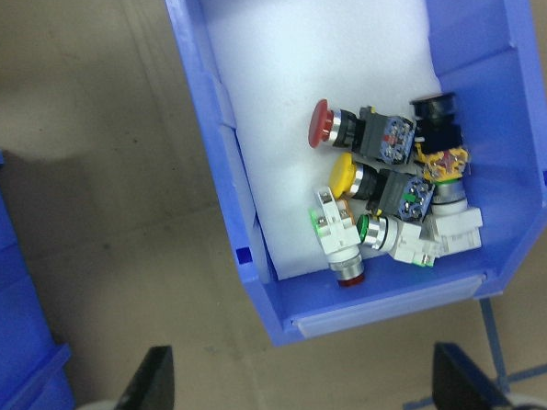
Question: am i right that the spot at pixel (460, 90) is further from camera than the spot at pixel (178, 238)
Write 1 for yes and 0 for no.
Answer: 0

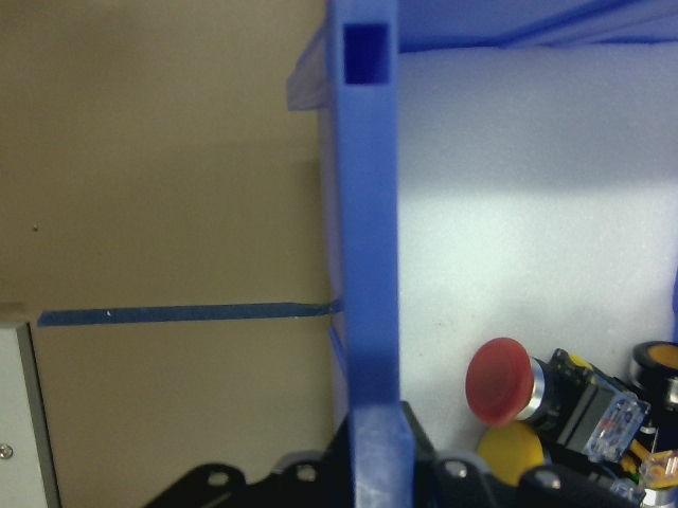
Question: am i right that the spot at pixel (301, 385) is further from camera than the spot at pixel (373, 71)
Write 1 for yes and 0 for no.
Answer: 1

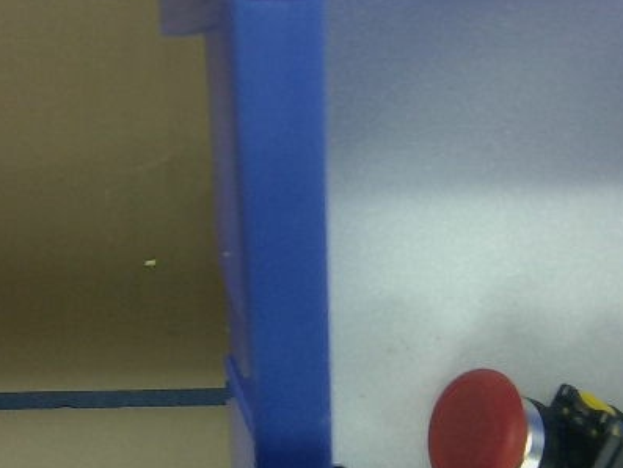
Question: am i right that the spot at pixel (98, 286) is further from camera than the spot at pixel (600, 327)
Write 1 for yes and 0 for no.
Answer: 1

